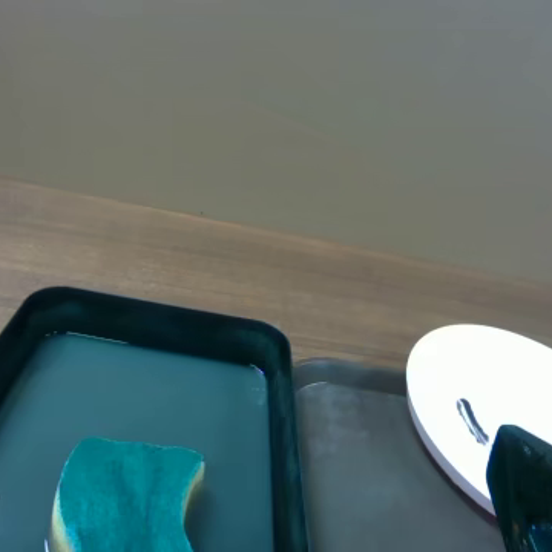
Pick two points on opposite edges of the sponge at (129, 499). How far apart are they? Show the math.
Physical size ≈ 6.4 cm
Edges: (55, 493), (190, 505)
Size in pixels = √((190 − 55)² + (505 − 493)²) = 136 px
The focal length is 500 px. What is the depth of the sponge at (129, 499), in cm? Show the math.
Distance from the camera = focal length × physical size ÷ size in pixels = 500 × 6.4 ÷ 136 = 23.5 cm
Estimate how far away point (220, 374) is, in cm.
36.8
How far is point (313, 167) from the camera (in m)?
0.593
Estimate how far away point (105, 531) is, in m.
0.219
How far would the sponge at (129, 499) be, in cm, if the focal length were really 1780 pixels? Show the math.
Distance from the camera = focal length × physical size ÷ size in pixels = 1780 × 6.4 ÷ 136 = 83.8 cm
